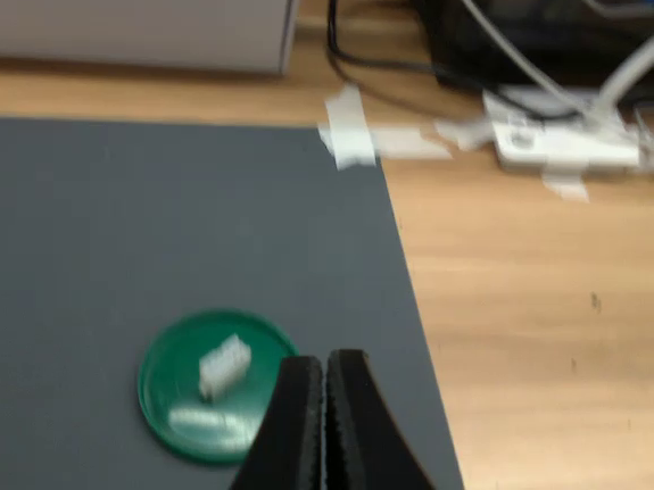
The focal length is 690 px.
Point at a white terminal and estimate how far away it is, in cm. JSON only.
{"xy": [223, 367], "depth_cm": 34.9}
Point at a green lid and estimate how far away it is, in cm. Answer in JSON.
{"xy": [215, 432], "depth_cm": 34.0}
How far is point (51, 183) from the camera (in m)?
0.448
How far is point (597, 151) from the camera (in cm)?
50.6
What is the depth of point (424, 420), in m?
0.361
